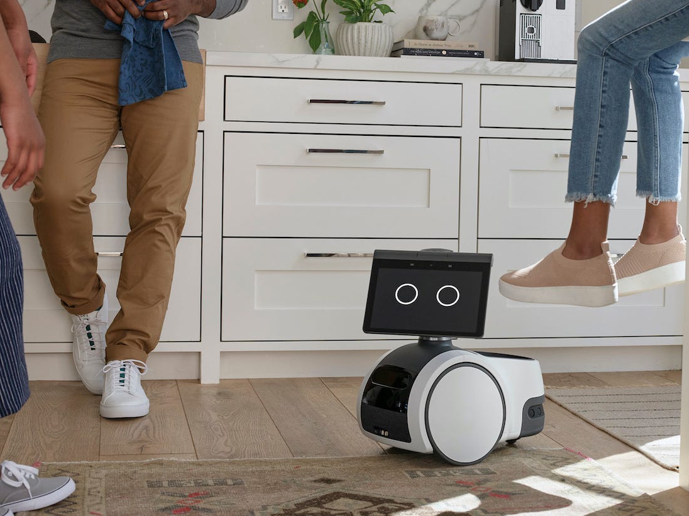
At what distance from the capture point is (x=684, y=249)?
2284mm

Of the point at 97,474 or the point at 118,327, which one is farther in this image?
the point at 118,327

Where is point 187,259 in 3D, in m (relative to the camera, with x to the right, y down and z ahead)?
(-0.43, 0.00, 3.01)

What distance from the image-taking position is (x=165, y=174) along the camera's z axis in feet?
9.20

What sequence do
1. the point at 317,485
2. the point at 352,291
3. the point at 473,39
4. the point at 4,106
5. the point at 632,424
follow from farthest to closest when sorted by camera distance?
the point at 473,39 → the point at 352,291 → the point at 632,424 → the point at 317,485 → the point at 4,106

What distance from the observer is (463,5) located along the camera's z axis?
3.83 metres

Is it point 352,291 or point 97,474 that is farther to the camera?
point 352,291

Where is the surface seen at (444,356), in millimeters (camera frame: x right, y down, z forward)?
(198, 193, 2188)

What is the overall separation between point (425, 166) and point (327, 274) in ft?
1.37

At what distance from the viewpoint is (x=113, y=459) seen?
2234 millimetres

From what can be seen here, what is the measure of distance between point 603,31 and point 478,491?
3.01 ft

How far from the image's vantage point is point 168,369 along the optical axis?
10.2ft

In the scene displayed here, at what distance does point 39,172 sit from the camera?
2.77m

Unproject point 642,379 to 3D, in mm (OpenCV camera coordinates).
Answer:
(873, 355, 3251)

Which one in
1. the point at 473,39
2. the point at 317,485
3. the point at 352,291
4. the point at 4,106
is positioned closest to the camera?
the point at 4,106

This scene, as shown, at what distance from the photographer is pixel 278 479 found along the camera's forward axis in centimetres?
207

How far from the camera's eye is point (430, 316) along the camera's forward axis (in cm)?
229

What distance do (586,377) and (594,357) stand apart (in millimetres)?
126

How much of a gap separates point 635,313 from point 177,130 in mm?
1484

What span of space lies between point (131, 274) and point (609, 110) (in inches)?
51.4

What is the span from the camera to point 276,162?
3044mm

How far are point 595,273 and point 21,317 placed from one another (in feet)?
3.74

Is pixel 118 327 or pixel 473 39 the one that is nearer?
pixel 118 327
